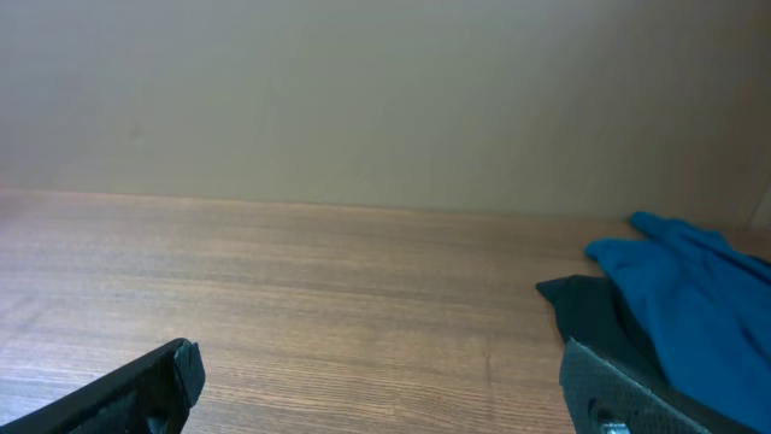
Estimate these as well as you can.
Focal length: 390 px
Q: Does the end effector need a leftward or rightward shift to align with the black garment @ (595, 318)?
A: Right for the black garment @ (595, 318).
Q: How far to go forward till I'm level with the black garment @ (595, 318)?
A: 225 millimeters ahead.
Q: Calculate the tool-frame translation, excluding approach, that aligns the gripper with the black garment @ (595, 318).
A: Shift 201 millimeters right and 171 millimeters down.
